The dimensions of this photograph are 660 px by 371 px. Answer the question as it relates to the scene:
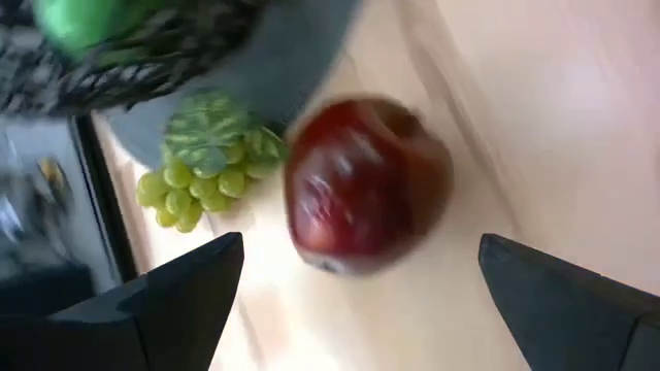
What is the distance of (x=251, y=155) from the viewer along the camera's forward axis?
20.0cm

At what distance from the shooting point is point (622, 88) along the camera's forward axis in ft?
0.432

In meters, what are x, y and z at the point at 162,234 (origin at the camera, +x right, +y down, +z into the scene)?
(-0.158, 0.043, 0.307)

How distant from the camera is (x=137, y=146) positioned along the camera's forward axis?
31.5 cm

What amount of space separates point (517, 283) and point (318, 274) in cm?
14.5

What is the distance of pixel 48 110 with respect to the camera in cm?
16.0

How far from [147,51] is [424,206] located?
0.529 ft

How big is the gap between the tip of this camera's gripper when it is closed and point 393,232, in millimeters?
20

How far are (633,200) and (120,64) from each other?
244mm

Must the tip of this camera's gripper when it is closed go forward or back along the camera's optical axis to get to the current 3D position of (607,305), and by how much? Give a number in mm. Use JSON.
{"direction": "back", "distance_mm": 47}

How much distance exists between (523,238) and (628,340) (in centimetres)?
10.2

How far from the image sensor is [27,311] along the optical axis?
1.856 m

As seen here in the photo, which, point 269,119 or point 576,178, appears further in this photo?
point 269,119

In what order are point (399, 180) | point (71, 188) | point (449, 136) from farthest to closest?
point (71, 188) > point (449, 136) > point (399, 180)

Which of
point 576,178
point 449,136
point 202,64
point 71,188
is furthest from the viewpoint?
point 71,188

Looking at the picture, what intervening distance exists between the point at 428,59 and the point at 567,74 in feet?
0.202

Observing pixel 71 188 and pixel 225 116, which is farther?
pixel 71 188

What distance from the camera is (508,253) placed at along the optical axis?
0.091 meters

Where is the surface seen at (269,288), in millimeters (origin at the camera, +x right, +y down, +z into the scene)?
(-46, 72, 241)

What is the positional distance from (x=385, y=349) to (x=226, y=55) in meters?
0.223

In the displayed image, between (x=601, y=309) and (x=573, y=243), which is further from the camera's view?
(x=573, y=243)

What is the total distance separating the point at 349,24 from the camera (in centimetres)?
19.1

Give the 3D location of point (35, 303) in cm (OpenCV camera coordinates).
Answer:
(-170.6, 66.0, 189.4)

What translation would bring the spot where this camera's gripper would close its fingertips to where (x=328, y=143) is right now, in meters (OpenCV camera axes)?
(-0.012, -0.037, 0.021)

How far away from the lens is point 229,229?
258mm

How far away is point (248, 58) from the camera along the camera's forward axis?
0.237 meters

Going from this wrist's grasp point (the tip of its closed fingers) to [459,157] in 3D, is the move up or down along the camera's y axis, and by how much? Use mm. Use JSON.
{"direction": "up", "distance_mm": 35}
